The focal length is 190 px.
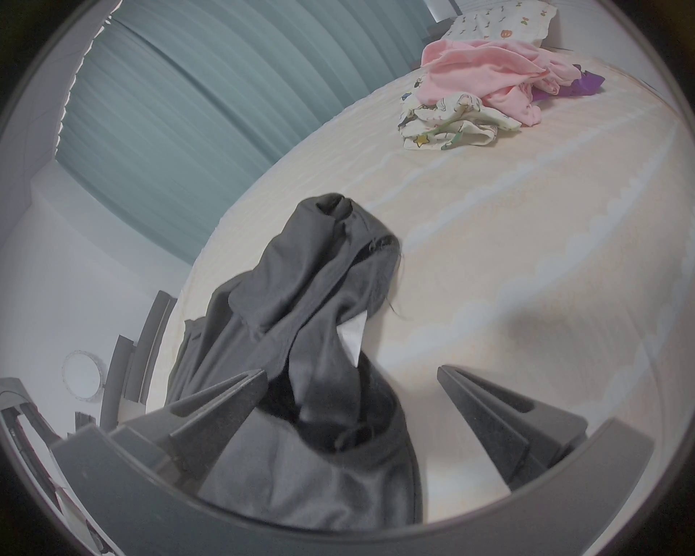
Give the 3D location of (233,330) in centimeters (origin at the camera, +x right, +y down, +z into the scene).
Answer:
(-14.7, 6.7, 21.7)

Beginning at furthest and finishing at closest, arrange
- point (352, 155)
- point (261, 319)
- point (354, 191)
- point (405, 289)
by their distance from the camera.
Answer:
point (352, 155)
point (354, 191)
point (261, 319)
point (405, 289)

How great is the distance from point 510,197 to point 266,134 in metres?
1.582

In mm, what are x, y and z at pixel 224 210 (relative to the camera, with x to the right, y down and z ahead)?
(-1166, -646, 1539)

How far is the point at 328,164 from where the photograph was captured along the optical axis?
36.0 centimetres

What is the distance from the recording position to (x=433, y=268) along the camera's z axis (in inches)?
4.76

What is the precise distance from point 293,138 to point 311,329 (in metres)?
1.539

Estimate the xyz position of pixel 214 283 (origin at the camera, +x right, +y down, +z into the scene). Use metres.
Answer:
(-0.338, 0.013, 0.419)

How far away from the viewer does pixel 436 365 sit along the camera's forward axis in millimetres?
92

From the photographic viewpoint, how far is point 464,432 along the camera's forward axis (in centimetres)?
6.6

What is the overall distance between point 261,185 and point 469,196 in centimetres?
88.3

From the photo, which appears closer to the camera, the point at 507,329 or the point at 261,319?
the point at 507,329

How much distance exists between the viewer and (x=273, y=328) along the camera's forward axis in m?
0.165

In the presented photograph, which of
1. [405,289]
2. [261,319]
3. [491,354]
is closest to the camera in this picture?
[491,354]

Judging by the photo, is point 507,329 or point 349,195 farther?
point 349,195

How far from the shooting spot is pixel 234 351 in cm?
19.9

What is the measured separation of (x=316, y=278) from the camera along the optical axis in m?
0.171

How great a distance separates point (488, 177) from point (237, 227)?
0.687 meters

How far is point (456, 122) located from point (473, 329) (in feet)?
0.681

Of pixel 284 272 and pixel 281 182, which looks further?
pixel 281 182

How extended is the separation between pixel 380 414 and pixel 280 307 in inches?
4.86

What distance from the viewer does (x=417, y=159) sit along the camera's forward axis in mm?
193

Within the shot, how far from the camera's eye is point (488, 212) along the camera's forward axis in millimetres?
114
